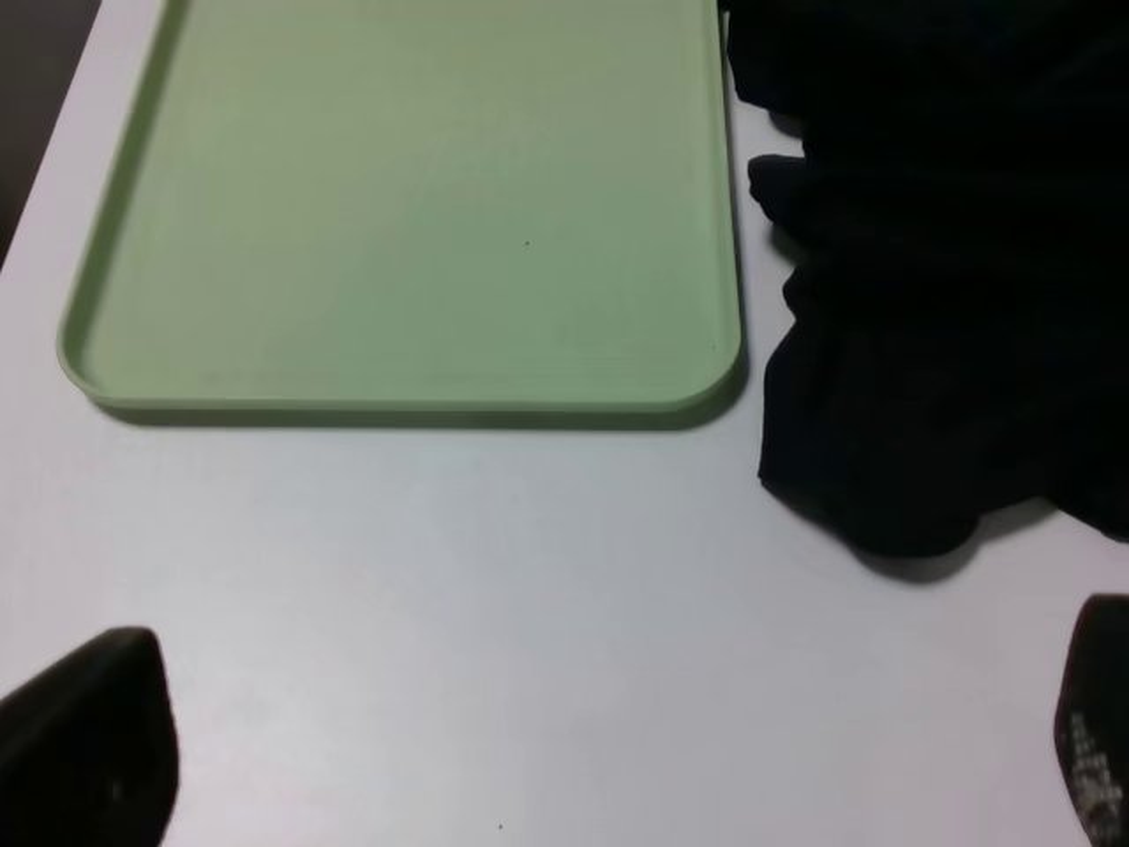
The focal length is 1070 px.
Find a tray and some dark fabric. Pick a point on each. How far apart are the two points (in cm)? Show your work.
Tray: at (378, 203), depth ≈ 47.1 cm
Dark fabric: at (946, 383), depth ≈ 39.4 cm
Gap in the image plane ≈ 23.5 cm
Depth gap = 47.1 - 39.4 = 7.7 cm
Total distance = √(gap in the image plane² + depth gap²) = √(23.5² + 7.7²) = 24.7 cm
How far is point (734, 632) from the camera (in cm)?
36.7
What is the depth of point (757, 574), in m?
0.378
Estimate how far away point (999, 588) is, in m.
0.373
